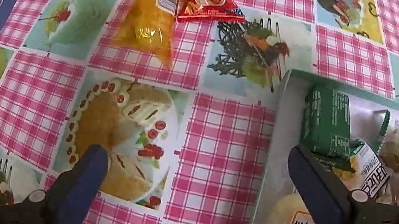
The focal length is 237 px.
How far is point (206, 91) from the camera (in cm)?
22.8
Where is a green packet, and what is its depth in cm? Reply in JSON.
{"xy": [326, 122], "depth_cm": 17.8}
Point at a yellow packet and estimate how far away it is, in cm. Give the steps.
Location: (149, 18)
Edges: (125, 15), (175, 24)
Apparent size = √((175 - 125)² + (24 - 15)²) = 51 px
Actual size ≈ 4.9 cm
Distance = focal length × actual size / apparent size = 237 × 4.9 / 51 = 22.8 cm
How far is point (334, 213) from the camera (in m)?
0.065
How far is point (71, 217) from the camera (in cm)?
6.7
